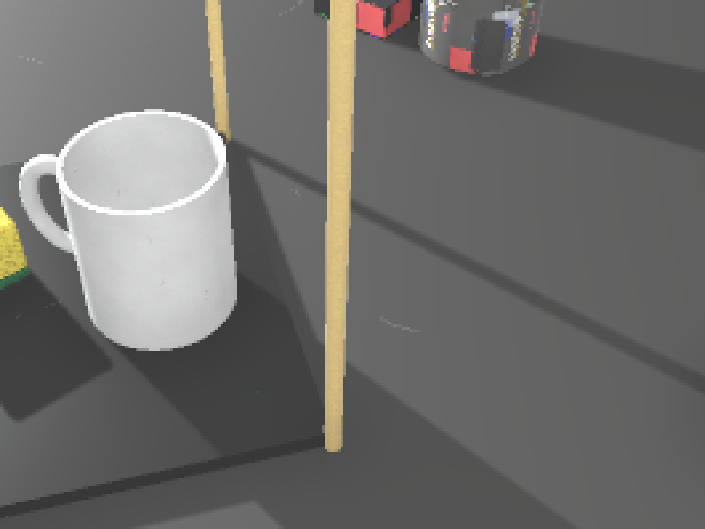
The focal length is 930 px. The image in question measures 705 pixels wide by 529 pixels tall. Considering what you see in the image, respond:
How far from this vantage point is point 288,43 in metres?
0.736

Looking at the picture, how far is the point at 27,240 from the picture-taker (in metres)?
0.549

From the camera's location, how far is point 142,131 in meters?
0.490

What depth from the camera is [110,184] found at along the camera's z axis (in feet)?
1.647

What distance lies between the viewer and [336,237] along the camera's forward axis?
14.26 inches

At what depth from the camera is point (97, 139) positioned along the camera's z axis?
478 mm
